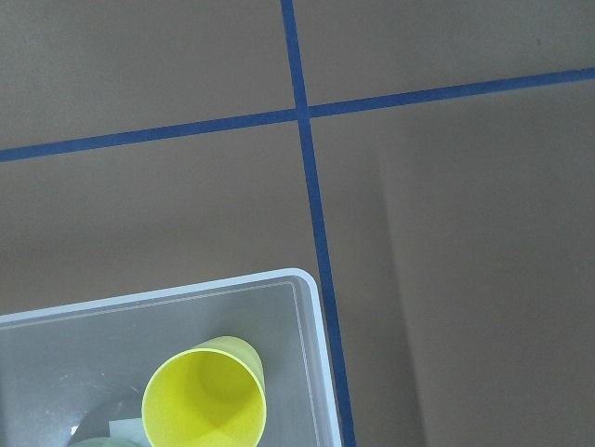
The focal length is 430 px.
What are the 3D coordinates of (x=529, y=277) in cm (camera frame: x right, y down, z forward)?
(18.9, 4.2, 35.2)

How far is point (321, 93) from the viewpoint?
0.357m

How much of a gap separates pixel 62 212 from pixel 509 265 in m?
0.367

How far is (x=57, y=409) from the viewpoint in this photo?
0.348 meters

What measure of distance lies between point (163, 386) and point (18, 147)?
0.761ft

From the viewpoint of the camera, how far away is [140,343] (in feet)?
1.148

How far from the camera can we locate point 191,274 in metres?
0.352

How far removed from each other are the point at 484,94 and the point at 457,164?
0.205 feet

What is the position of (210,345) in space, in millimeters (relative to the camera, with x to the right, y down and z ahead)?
(-59, 80, 292)

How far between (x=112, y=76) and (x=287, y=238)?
19.8 cm

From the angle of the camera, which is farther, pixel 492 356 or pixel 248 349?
pixel 492 356

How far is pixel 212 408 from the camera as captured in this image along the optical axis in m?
0.336

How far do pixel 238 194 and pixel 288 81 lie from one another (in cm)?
10.2

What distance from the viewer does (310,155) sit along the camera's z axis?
0.356 m

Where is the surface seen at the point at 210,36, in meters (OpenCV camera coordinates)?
(-0.072, -0.157, 0.359)

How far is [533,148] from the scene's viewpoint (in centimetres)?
35.6

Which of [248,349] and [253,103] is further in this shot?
[253,103]

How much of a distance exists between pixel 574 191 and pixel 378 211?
16.2 cm

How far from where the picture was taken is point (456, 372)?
349 millimetres

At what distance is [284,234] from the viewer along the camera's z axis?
1.160ft
